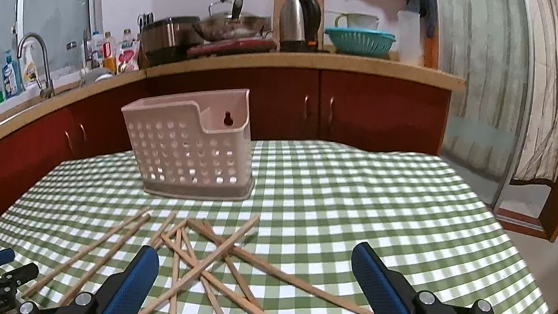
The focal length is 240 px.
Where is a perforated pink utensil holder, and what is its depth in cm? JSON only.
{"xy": [190, 144], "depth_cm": 30.4}
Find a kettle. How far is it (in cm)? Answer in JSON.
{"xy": [299, 20], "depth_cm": 69.8}
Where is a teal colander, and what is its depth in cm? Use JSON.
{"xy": [360, 41], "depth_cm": 70.3}
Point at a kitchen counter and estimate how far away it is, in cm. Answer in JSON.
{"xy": [330, 62], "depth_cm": 54.3}
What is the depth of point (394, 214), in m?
0.287
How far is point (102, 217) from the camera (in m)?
0.321
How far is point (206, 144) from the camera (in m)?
0.300
